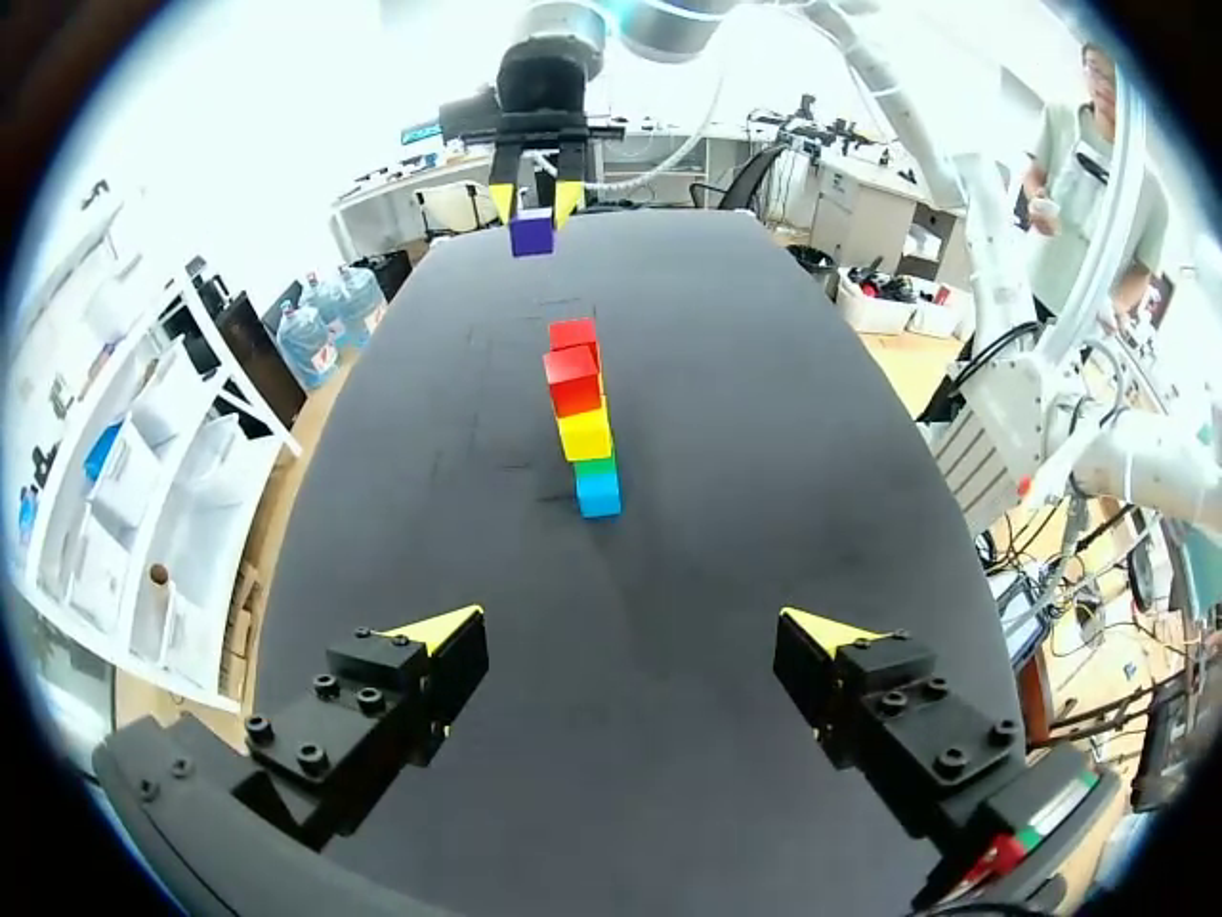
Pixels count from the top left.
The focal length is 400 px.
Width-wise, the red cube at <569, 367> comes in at 2.9 cm.
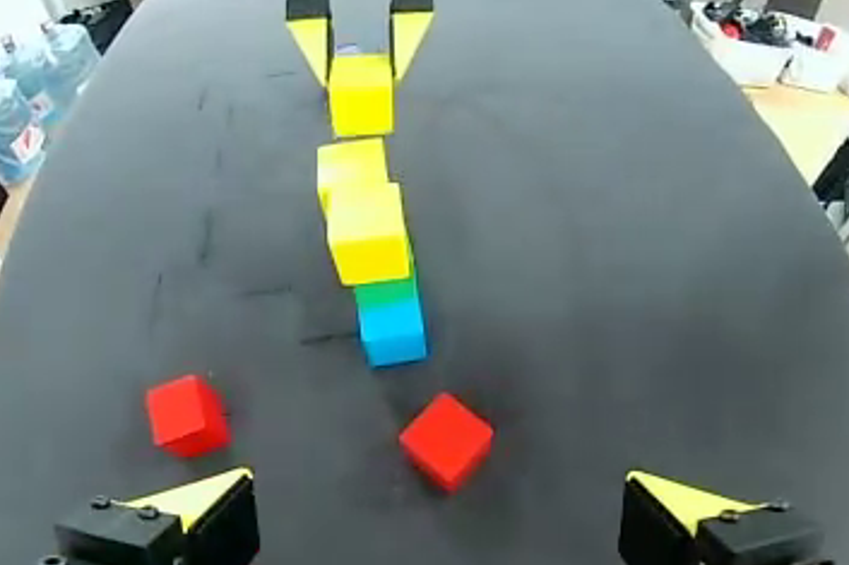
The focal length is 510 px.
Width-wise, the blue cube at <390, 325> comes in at 3.1 cm.
